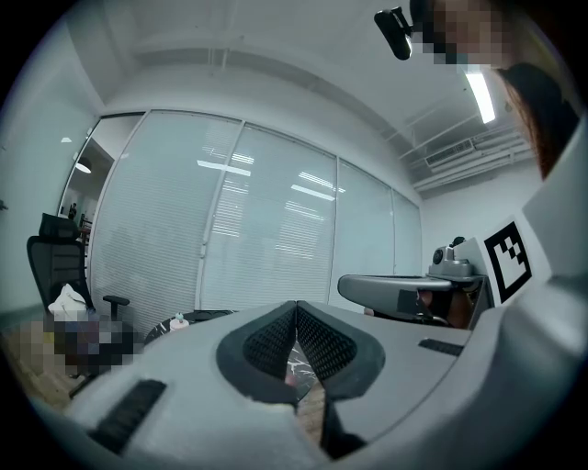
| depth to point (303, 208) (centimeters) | 121 |
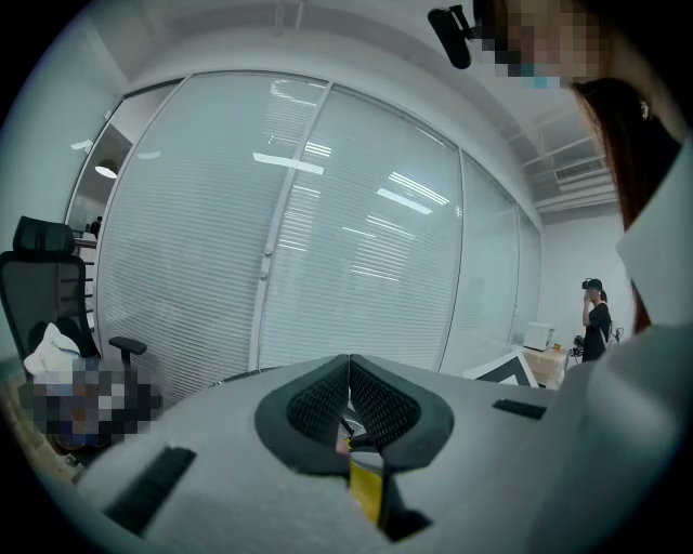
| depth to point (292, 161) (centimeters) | 65 |
